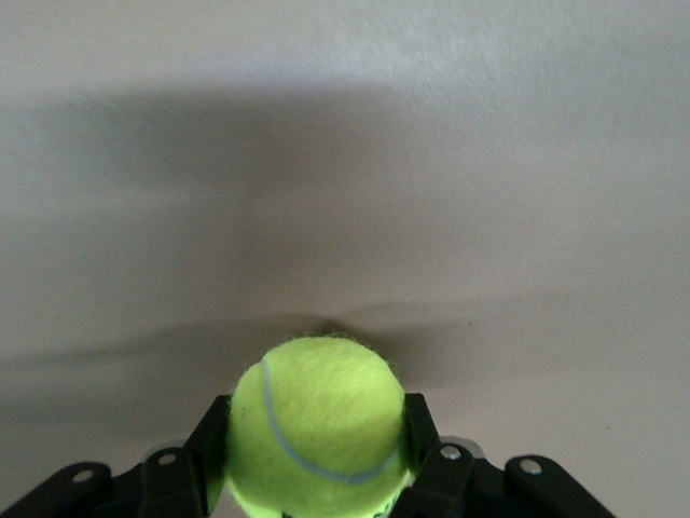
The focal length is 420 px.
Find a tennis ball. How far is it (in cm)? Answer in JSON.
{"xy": [317, 448], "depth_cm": 12.3}
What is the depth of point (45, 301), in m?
0.161
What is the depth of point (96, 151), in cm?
14.2
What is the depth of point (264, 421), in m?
0.128
